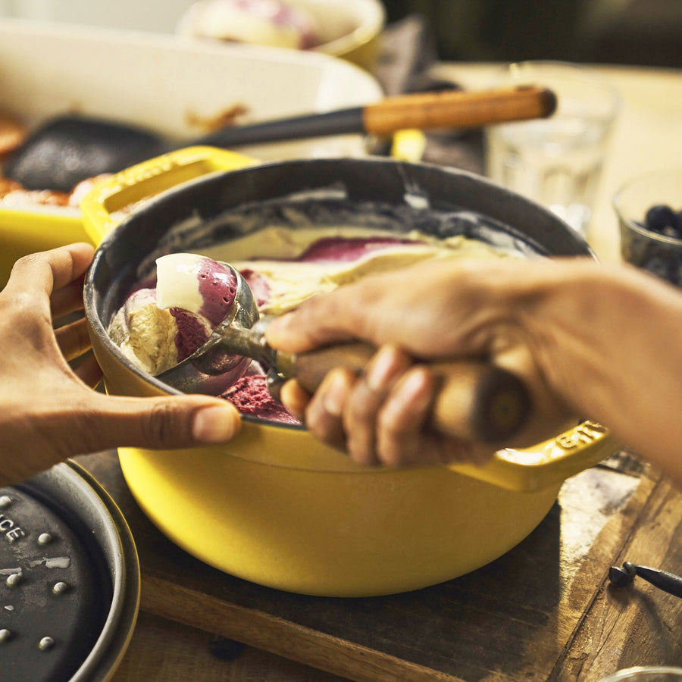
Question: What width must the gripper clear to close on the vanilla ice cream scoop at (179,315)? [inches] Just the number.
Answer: 2.1

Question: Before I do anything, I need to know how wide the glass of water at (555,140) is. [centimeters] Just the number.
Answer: 8.0

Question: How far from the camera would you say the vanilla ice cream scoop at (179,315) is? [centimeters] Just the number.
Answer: 45.9

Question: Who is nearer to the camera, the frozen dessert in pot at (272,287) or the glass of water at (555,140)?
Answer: frozen dessert in pot

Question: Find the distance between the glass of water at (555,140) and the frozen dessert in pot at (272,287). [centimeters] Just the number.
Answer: 29.6

